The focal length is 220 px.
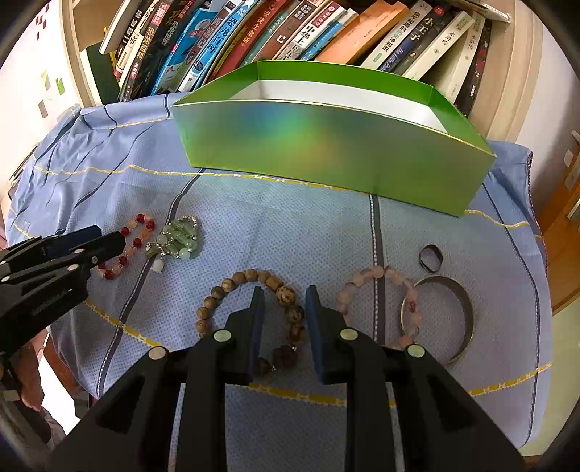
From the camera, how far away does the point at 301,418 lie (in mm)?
87

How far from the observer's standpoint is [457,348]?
9.9cm

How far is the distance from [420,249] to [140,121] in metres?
0.50

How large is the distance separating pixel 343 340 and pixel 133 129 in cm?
45.6

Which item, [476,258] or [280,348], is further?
[476,258]

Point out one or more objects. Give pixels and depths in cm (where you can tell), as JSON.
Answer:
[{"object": "silver bangle", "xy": [467, 316]}, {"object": "black ring", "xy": [431, 257]}, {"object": "brown wooden bead bracelet", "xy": [217, 292]}, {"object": "open green box", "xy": [326, 145], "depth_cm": 15.4}, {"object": "pink bead bracelet", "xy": [362, 275]}, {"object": "cloth", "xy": [290, 232], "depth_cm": 15.9}]

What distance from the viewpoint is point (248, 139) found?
168 mm

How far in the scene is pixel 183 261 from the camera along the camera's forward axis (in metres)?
0.15

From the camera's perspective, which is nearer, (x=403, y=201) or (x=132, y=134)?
(x=403, y=201)

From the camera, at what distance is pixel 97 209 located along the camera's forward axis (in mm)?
185

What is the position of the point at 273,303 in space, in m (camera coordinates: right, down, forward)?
(-0.008, 0.040, 0.129)

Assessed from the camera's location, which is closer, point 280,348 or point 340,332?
point 340,332

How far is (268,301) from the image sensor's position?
13.0cm

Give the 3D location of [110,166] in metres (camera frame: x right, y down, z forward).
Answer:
(-0.262, -0.104, 0.242)

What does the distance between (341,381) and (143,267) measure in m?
0.15

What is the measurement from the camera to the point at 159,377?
5.3cm

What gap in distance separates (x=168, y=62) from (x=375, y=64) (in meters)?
0.34

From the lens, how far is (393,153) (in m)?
0.14
